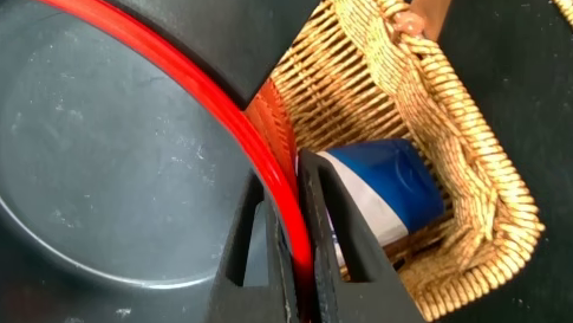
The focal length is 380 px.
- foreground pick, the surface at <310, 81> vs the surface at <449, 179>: the surface at <449, 179>
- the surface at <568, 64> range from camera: 8.1 inches
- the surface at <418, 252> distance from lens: 7.3 inches
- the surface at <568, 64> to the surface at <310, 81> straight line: 5.1 inches
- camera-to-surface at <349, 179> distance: 6.9 inches
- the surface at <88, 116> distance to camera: 5.2 inches
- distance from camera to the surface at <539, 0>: 8.3 inches
